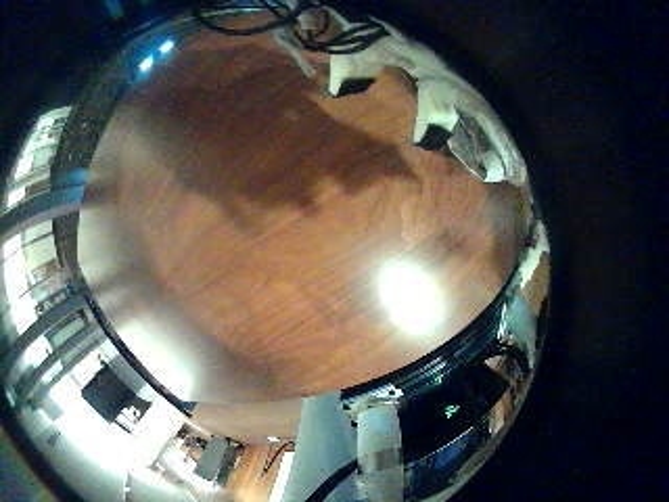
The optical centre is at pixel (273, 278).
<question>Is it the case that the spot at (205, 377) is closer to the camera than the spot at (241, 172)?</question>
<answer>no</answer>
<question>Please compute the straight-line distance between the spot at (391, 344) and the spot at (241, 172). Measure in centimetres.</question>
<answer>22.3</answer>
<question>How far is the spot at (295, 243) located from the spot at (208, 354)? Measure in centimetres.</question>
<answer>20.8</answer>
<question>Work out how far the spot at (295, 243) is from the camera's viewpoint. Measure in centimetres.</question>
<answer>12.4</answer>
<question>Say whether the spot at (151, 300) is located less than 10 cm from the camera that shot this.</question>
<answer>no</answer>
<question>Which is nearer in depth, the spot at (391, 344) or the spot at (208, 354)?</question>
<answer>spot at (391, 344)</answer>
